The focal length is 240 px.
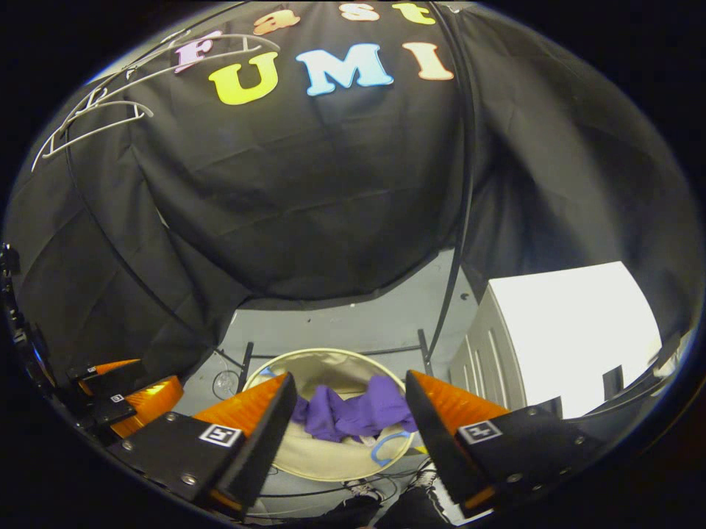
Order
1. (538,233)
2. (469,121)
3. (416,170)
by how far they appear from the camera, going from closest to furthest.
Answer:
(469,121), (538,233), (416,170)

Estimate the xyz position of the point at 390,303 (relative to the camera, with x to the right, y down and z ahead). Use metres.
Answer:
(0.210, 0.246, 1.272)

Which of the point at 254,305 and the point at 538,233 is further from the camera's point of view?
the point at 254,305

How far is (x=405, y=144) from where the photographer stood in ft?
2.665

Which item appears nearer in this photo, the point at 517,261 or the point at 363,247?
the point at 517,261

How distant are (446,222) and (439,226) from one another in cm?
4.9

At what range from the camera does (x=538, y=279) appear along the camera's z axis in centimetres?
42.6

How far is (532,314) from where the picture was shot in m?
0.360

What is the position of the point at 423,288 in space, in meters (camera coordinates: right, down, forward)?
(0.398, 0.150, 1.272)

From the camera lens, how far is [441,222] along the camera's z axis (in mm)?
1092

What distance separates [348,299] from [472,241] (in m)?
0.789

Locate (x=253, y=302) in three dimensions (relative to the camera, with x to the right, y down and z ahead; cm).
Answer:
(-58.5, 25.0, 128.2)

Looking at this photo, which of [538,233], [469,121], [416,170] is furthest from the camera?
[416,170]

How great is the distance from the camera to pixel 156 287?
2.285 feet

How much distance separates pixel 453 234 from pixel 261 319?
1.282 meters

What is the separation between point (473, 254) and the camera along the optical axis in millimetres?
1140

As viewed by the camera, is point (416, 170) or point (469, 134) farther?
point (416, 170)

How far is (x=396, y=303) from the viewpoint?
1.263 meters

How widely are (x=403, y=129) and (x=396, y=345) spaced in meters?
1.096

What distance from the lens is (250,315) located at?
4.711ft

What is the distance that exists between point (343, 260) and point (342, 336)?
464 millimetres

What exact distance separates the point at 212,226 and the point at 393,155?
0.797m

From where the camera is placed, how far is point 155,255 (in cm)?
69.4
